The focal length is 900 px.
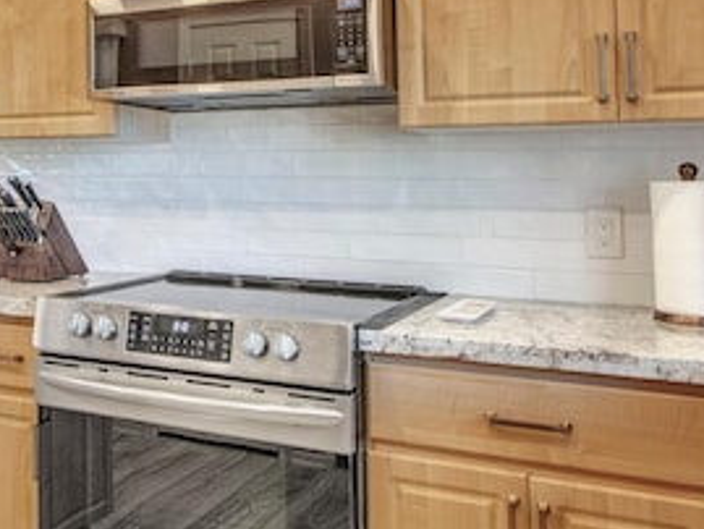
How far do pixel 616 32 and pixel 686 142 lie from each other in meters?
0.40

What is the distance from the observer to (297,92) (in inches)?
86.2

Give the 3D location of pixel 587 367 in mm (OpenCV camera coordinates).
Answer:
(414, 181, 1779)

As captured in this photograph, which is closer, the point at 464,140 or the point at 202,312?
the point at 202,312

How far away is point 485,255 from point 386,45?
2.10 feet

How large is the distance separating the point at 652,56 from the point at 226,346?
108 cm

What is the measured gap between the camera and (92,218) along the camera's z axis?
9.17 feet

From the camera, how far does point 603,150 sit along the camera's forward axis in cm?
234

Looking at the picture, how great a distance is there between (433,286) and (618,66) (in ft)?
2.47

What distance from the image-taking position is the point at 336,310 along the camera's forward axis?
6.80ft

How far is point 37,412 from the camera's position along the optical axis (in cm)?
215

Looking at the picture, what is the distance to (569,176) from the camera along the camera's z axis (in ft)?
7.76

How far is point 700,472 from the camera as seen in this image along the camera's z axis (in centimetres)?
175

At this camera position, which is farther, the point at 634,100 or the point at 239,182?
the point at 239,182

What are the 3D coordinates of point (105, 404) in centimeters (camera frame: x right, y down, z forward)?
(-57, 32, 205)

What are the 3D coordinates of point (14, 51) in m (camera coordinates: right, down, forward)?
(-0.98, -0.62, 2.46)

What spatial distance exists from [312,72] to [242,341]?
65 centimetres

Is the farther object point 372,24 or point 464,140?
point 464,140

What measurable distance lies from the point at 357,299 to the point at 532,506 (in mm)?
654

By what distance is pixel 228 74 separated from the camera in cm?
216

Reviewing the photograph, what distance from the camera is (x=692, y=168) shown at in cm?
208
